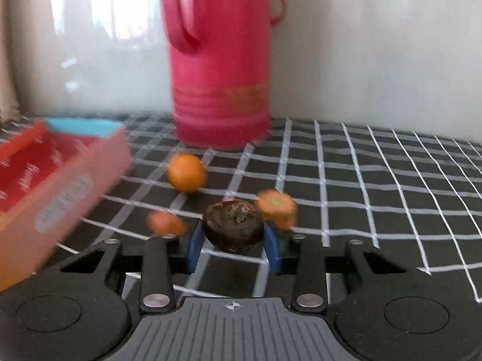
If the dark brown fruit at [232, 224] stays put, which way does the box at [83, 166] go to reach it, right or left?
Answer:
right
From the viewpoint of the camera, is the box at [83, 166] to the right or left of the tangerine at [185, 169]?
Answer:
left
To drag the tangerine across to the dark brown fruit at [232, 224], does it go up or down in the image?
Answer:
down
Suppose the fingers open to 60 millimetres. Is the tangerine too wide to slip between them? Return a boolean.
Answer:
false
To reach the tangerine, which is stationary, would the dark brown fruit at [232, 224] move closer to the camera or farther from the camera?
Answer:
farther
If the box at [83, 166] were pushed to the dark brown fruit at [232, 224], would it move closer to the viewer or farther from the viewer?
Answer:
closer
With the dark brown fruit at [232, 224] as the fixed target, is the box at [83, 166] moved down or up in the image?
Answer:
down
